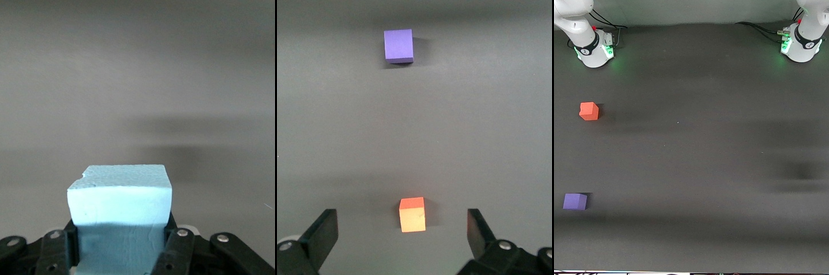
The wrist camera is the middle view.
Does the orange block at (412, 215) fit in 4 inches of space side to side?
Yes
Estimate how far the orange block at (412, 215) lies from the purple block at (398, 45) in the physical scene.
15.8 inches
what is distance of the orange block at (412, 215) to the camera
21.7 inches
Give me the depth of the purple block at (398, 45).
19.1 inches
